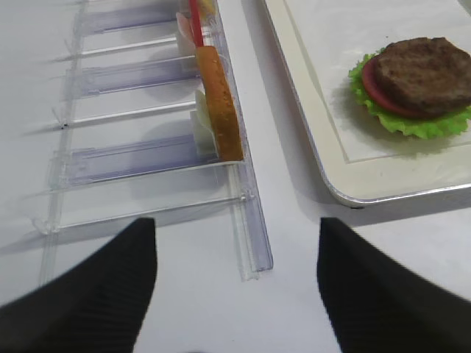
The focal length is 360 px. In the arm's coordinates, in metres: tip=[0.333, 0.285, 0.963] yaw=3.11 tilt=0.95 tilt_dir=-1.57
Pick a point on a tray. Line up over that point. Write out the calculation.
Tray: at (360, 182)
Going straight down, the gripper lands at: (248, 323)
Offset right in the image ≈ 0.100 m
Offset up in the image ≈ 0.108 m
Image right, in the arm's axes = (cos(yaw), sin(yaw)) = (cos(3.11), sin(3.11)) = (-1.000, 0.032)
Image up, in the arm's axes = (-sin(yaw), cos(yaw)) = (-0.032, -1.000)
Move = offset right · image right + offset up · image up = 0.100 · (-1.000, 0.032) + 0.108 · (-0.032, -1.000) = (-0.103, -0.105) m
New position = tip + move = (0.333, 0.285) + (-0.103, -0.105) = (0.230, 0.180) m
Length of the move = √((-0.103)² + (-0.105)²) = 0.147 m
Lined up before the move (within 0.02 m)? 0.147 ≥ 0.02, so no
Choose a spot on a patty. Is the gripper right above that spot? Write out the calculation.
Patty: at (424, 73)
Going straight down, the gripper lands at: (248, 323)
Offset right in the image ≈ 0.164 m
Offset up in the image ≈ 0.195 m
Image right, in the arm's axes = (cos(yaw), sin(yaw)) = (cos(3.11), sin(3.11)) = (-1.000, 0.032)
Image up, in the arm's axes = (-sin(yaw), cos(yaw)) = (-0.032, -1.000)
Move = offset right · image right + offset up · image up = 0.164 · (-1.000, 0.032) + 0.195 · (-0.032, -1.000) = (-0.170, -0.190) m
New position = tip + move = (0.333, 0.285) + (-0.170, -0.190) = (0.163, 0.095) m
Length of the move = √((-0.170)² + (-0.190)²) = 0.255 m
Lined up (within 0.02 m)? 0.255 ≥ 0.02, so no
